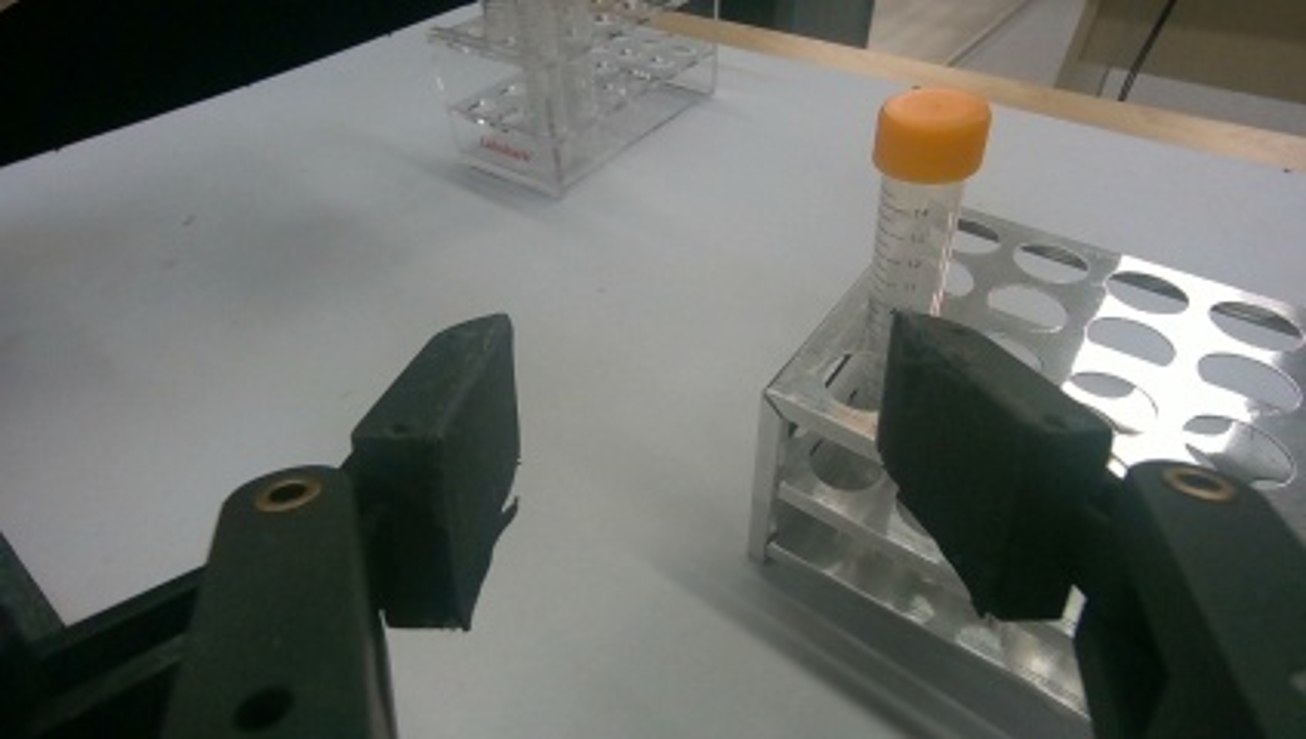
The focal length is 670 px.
In reality, the orange cap is 1.9 centimeters wide.
Checking the orange cap against the perforated metal rack near x=1172, y=349, the one with less depth is the orange cap.
